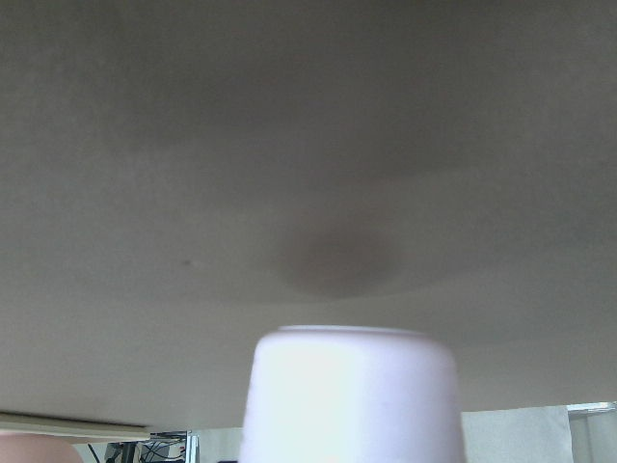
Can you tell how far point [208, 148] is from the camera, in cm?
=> 7.7cm.
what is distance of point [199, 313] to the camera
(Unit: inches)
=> 6.4in.
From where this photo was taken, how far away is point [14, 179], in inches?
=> 3.2in.
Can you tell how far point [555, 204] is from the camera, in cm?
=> 10.0cm.
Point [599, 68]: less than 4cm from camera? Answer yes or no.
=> No.
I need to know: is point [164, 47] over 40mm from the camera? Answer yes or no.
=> Yes.
